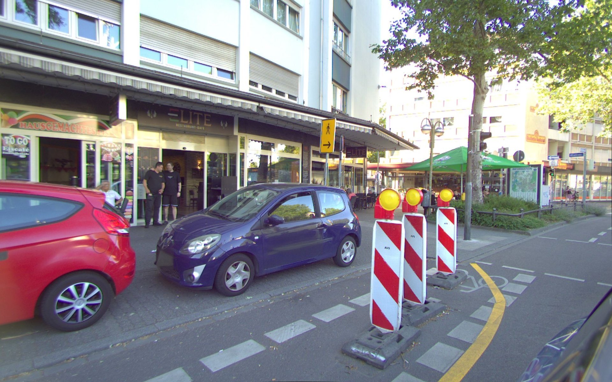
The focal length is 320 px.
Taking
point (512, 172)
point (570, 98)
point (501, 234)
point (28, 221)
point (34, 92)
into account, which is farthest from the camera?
point (570, 98)

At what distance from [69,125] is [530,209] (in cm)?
1489

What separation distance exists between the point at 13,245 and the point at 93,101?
641 centimetres

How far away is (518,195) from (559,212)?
2341mm

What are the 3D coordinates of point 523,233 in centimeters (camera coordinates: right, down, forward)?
(667, 135, 953)

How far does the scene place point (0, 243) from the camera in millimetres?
2770

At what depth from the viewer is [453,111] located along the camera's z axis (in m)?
31.7

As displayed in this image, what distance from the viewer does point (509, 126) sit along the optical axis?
96.4 feet

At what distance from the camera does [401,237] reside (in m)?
8.66

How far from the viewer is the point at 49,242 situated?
301 cm

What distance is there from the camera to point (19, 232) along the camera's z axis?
2.88m

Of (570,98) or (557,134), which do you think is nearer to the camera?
(570,98)

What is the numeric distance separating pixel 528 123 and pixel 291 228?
3244 centimetres

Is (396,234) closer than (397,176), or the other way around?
(396,234)

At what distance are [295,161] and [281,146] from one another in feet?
3.22

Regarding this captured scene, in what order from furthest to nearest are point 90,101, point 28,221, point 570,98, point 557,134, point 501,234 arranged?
point 557,134 → point 570,98 → point 501,234 → point 90,101 → point 28,221

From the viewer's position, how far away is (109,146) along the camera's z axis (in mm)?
8280

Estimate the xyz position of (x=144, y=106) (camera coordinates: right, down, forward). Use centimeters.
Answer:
(-440, -217, 884)

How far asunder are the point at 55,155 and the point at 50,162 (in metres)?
0.35

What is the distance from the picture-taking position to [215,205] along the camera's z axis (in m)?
5.36

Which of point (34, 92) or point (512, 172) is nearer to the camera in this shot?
point (34, 92)

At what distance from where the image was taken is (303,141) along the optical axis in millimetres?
13756

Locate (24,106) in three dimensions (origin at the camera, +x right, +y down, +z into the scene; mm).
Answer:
(-6305, -1759, 7177)
